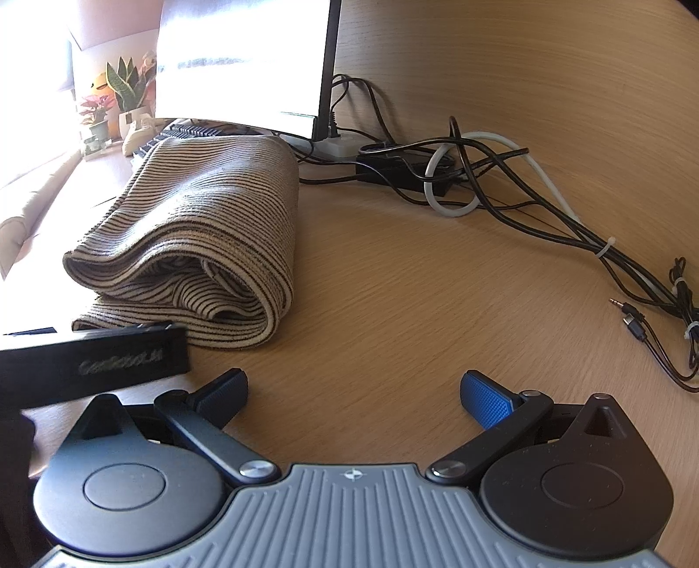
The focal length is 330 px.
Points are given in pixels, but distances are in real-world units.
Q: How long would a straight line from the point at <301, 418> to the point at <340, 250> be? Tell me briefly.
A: approx 162 mm
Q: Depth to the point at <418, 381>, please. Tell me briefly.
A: Close to 176 mm.
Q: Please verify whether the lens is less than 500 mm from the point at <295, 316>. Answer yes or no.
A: yes
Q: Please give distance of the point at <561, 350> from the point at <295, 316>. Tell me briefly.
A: I'd say 184 mm.
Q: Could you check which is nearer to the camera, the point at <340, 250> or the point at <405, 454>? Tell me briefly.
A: Should be the point at <405, 454>.
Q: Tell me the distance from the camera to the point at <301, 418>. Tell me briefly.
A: Approximately 156 mm.
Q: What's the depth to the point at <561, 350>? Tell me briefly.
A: 191 mm.
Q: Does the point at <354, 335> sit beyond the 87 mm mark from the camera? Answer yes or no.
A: yes
